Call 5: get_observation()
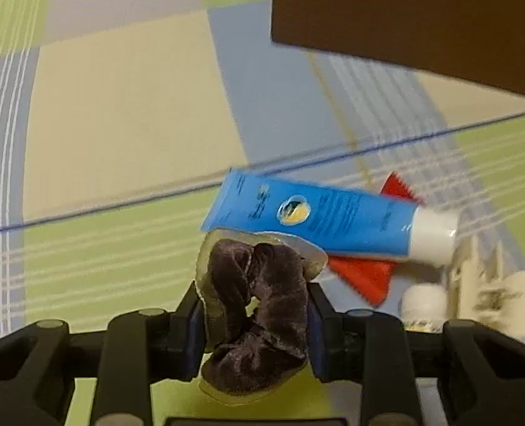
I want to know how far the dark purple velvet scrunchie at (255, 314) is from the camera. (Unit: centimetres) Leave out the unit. 13.6
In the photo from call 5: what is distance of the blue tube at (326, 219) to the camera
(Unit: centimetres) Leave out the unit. 24.7
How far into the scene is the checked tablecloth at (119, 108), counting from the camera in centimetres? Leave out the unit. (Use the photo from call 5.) 31.2
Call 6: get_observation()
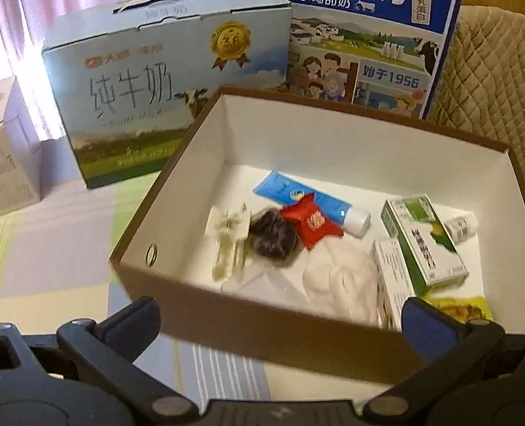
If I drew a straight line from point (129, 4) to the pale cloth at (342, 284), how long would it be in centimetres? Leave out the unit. 38.9
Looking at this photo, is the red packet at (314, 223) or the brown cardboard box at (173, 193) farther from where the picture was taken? red packet
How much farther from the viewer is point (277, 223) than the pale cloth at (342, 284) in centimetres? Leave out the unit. 5.9
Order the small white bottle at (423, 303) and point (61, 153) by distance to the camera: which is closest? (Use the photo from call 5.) small white bottle at (423, 303)
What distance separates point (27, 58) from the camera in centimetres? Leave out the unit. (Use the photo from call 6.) 107.2
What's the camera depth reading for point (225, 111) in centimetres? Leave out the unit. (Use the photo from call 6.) 41.9
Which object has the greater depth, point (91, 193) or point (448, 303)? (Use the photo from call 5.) point (91, 193)
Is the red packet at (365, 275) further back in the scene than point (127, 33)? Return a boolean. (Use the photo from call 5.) false
